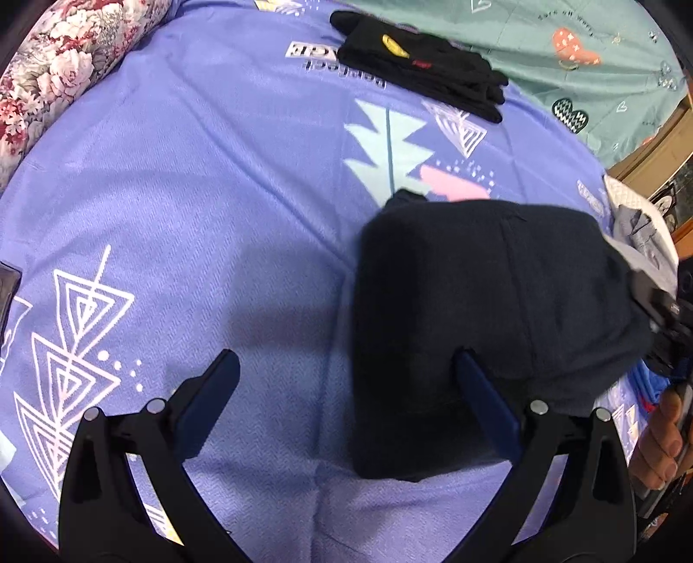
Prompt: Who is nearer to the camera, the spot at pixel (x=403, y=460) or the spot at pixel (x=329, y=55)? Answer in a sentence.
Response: In this photo, of the spot at pixel (x=403, y=460) and the spot at pixel (x=329, y=55), the one closer to the camera is the spot at pixel (x=403, y=460).

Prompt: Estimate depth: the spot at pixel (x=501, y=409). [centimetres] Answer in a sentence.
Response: The depth at the spot at pixel (x=501, y=409) is 6.7 centimetres.

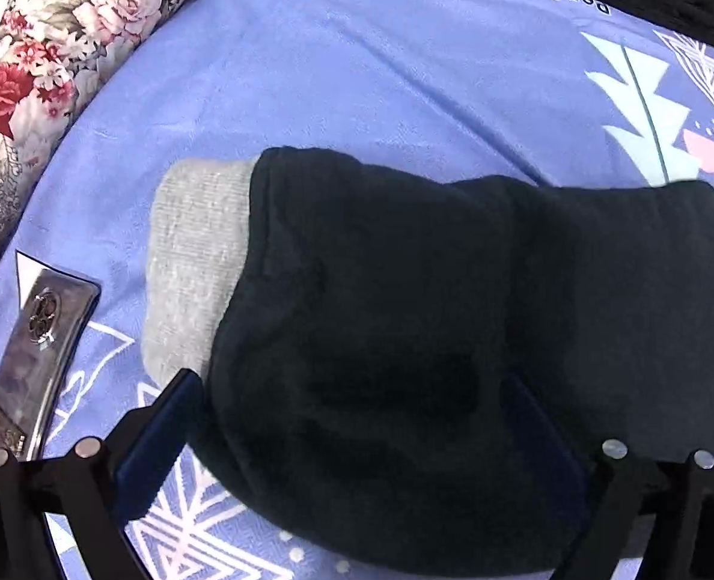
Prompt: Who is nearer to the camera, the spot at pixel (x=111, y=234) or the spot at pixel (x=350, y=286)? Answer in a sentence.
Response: In this photo, of the spot at pixel (x=111, y=234) and the spot at pixel (x=350, y=286), the one closer to the camera is the spot at pixel (x=350, y=286).

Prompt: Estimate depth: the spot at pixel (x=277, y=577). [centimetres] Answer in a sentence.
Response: The depth at the spot at pixel (x=277, y=577) is 10.8 centimetres.

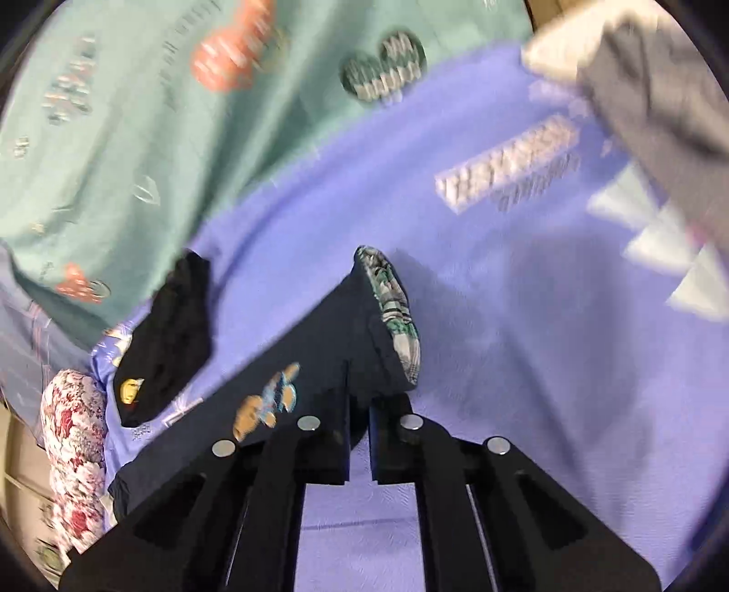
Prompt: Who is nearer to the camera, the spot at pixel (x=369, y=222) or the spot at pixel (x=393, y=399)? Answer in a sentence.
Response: In this photo, of the spot at pixel (x=369, y=222) and the spot at pixel (x=393, y=399), the one closer to the camera is the spot at pixel (x=393, y=399).

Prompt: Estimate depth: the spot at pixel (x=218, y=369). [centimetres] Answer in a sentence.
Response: The depth at the spot at pixel (x=218, y=369) is 26.5 centimetres.

